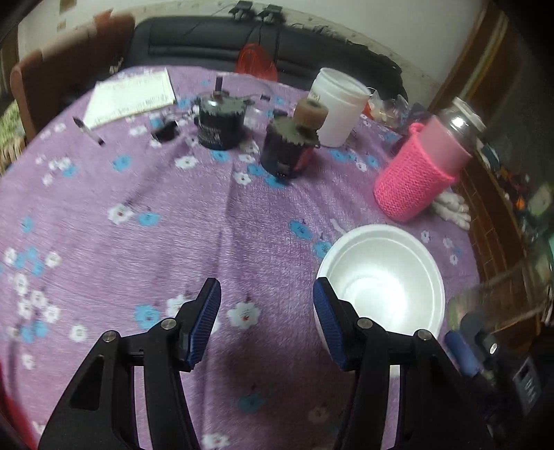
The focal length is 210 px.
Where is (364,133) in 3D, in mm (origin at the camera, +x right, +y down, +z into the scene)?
(194, -184, 361)

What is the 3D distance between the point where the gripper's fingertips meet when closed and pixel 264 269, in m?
0.050

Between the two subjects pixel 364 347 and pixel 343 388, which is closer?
pixel 364 347

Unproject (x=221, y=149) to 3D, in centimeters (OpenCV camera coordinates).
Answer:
(-5.5, -9.5, 24.4)

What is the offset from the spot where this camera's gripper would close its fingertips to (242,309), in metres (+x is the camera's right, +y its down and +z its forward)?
(-0.019, 0.030, 0.029)

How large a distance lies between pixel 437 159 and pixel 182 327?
26.1 centimetres

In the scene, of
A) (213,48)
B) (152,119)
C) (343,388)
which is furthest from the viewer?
(213,48)

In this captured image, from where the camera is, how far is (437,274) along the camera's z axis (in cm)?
14.8

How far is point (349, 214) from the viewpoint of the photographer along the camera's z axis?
237 millimetres

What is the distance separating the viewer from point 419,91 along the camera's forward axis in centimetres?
101.1

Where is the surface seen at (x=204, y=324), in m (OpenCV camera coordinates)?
(-0.027, 0.043, 0.084)

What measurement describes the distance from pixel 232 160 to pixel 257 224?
91 mm

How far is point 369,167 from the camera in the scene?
0.995ft

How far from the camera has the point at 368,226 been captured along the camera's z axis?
0.559 feet

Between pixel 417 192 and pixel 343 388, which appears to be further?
pixel 417 192

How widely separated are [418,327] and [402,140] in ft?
1.208

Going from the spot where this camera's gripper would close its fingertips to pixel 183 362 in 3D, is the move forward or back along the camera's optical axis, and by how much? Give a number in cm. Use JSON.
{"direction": "back", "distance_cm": 6.8}

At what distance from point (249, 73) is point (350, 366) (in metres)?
0.809

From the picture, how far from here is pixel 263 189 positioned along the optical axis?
228 mm

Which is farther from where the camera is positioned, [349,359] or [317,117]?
[317,117]

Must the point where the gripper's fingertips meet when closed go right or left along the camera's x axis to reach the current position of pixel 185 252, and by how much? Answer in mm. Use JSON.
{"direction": "left", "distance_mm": 69}

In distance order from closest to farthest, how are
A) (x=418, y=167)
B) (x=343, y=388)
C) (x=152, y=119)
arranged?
1. (x=343, y=388)
2. (x=418, y=167)
3. (x=152, y=119)

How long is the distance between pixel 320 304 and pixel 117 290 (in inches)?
6.14

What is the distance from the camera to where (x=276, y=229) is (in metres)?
0.204

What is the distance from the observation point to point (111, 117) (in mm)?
239

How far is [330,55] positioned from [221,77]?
1136mm

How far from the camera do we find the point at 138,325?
0.432ft
